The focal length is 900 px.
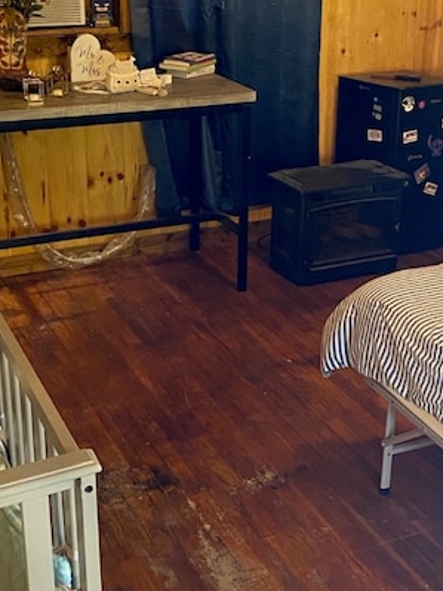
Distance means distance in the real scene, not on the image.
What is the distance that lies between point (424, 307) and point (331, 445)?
0.79 m

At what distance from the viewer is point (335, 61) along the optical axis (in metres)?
4.47

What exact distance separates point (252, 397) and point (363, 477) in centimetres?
56

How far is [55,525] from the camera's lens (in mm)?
1842

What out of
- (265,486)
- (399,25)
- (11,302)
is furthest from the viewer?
(399,25)

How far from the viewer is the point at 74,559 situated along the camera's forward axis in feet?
5.22

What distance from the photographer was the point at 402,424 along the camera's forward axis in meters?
3.05

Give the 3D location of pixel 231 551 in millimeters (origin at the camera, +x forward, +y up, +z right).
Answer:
(2484, -669, 27)

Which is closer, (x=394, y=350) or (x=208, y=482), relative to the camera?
(x=394, y=350)

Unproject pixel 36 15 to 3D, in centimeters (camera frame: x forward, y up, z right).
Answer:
(373, 120, -80)

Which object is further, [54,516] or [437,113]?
[437,113]

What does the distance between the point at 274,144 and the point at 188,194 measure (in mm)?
493

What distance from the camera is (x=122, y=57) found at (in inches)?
155

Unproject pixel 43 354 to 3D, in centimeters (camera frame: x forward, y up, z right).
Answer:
(346, -22, -67)

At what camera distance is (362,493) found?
107 inches

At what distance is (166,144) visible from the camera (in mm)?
4106

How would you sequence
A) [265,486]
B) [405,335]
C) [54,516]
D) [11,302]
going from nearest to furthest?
[54,516] < [405,335] < [265,486] < [11,302]

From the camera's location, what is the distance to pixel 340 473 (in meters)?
2.80

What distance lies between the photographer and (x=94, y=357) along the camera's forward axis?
3.45 metres

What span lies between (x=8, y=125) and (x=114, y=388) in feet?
3.46

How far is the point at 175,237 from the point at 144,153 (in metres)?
0.48

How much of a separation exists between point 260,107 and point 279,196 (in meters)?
0.46
